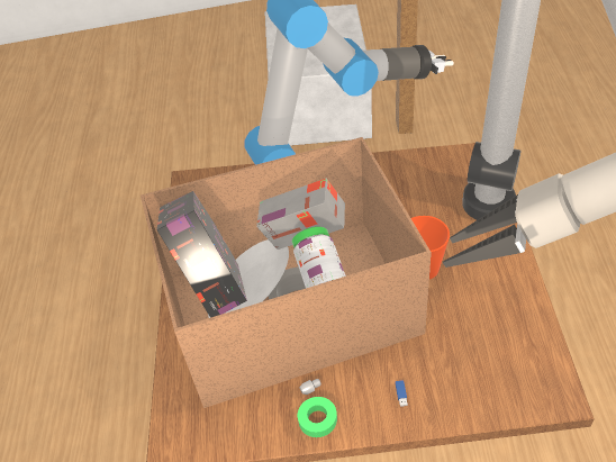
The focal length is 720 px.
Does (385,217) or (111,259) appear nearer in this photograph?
(385,217)

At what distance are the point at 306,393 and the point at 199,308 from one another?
27.7 centimetres

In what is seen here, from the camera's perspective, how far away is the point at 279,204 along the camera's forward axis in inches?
48.66

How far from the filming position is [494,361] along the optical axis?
3.957 feet

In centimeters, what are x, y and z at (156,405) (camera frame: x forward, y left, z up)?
(120.8, 25.0, -28.9)

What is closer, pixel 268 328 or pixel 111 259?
pixel 268 328

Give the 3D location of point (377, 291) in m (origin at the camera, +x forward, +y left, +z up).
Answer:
(1.124, -0.109, -0.096)

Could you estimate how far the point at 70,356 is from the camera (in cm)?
219.5

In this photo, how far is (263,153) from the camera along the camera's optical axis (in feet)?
4.689

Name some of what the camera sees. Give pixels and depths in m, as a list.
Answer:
- jar [317, 256]: 1.149 m
- box [201, 254]: 1.125 m

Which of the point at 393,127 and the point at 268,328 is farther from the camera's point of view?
the point at 393,127

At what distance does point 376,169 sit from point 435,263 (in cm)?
20.9

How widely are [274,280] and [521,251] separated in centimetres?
51.4

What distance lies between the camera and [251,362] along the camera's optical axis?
1148mm

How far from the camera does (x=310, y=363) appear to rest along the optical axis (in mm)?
1205

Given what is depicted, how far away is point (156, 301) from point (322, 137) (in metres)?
0.907

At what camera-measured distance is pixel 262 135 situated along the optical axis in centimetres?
143.0

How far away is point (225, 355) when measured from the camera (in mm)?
1113
